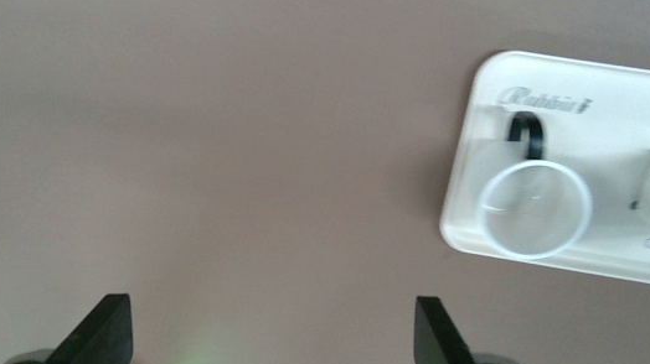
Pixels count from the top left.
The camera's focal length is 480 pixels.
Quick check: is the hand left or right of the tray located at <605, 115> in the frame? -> left
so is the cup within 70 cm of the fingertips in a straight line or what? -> yes
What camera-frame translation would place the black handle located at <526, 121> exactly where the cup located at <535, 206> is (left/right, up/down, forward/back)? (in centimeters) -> 4.3 right, 8.6 down, 7.2 forward
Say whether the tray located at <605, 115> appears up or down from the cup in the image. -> up
